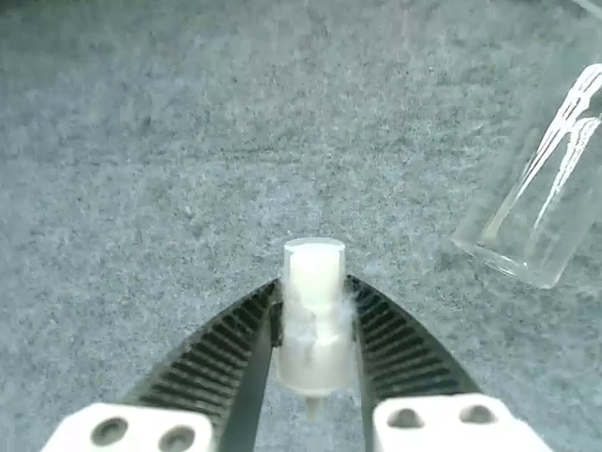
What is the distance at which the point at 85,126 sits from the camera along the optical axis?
0.919ft

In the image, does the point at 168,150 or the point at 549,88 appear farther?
the point at 168,150

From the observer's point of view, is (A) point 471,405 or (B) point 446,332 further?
(B) point 446,332

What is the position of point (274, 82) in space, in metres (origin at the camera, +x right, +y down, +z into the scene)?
(-0.015, -0.081, 0.244)

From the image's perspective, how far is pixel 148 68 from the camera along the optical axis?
27.5cm

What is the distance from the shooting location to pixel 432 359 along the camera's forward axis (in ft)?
0.311

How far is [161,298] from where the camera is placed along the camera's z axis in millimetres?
237

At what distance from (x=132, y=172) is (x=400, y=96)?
0.163 metres

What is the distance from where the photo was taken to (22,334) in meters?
0.262

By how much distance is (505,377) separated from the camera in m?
0.181

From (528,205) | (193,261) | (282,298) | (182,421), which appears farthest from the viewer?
(193,261)

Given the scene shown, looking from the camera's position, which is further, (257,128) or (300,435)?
(257,128)

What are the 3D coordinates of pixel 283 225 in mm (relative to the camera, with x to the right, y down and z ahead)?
(-9, 1, 224)

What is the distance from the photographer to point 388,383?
9.0cm

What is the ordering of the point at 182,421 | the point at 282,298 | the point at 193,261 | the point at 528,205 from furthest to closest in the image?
1. the point at 193,261
2. the point at 528,205
3. the point at 282,298
4. the point at 182,421

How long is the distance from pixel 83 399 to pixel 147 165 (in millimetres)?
139

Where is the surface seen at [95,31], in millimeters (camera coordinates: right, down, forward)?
(-143, -134, 297)

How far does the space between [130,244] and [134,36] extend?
0.465 ft

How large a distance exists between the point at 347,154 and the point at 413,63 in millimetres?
58

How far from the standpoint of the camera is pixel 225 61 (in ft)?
0.844

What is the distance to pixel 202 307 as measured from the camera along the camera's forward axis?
0.750ft

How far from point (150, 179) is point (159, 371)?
0.184 m

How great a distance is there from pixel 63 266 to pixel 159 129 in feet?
0.337
